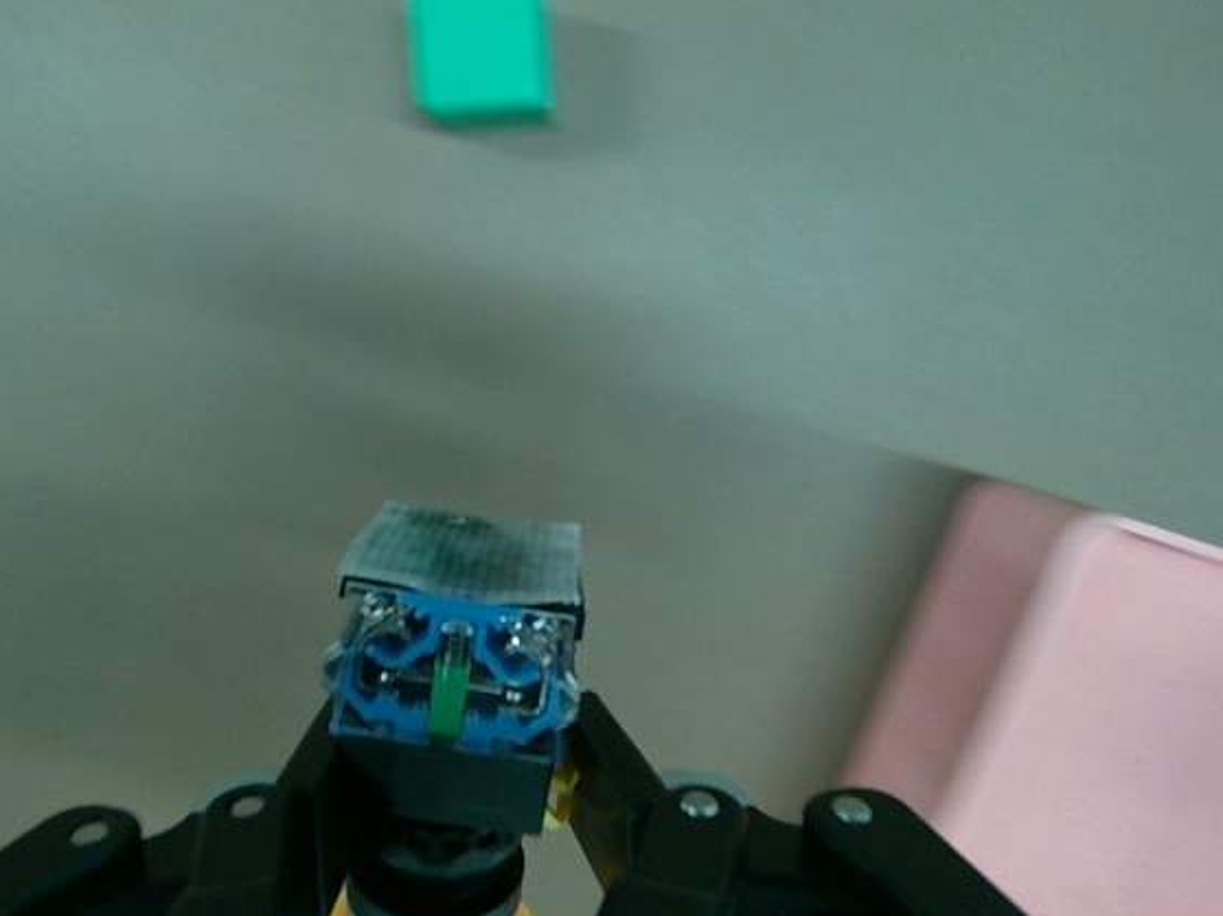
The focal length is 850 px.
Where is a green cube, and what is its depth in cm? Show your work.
Location: (481, 44)
Opposite edges: (413, 53), (548, 42)
Apparent size = sqrt((548 - 413)**2 + (53 - 42)**2) = 135 px
Actual size ~ 5.3 cm
Distance = focal length * actual size / apparent size = 850 * 5.3 / 135 = 33.4 cm
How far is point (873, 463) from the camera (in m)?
0.378
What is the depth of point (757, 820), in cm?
10.9
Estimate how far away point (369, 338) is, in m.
0.396
